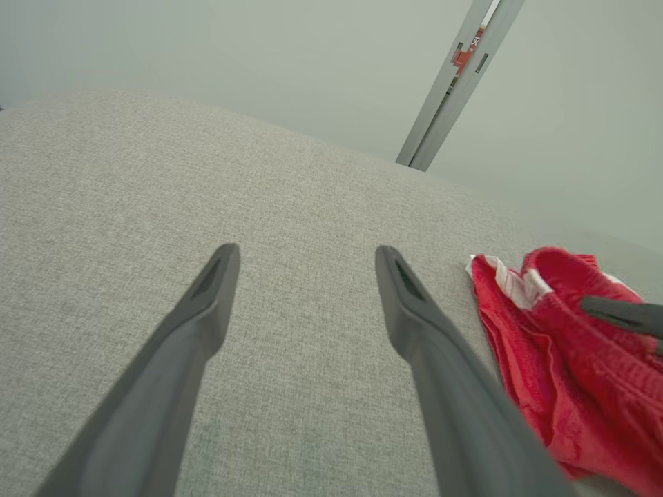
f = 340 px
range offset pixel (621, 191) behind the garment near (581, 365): 23.0 inches.
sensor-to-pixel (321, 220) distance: 11.2 inches.
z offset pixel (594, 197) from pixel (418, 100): 4.5 inches.
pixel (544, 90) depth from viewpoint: 26.0 inches.
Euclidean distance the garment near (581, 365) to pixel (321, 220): 7.6 inches.
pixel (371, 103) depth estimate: 27.2 inches.
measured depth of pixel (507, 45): 24.2 inches.
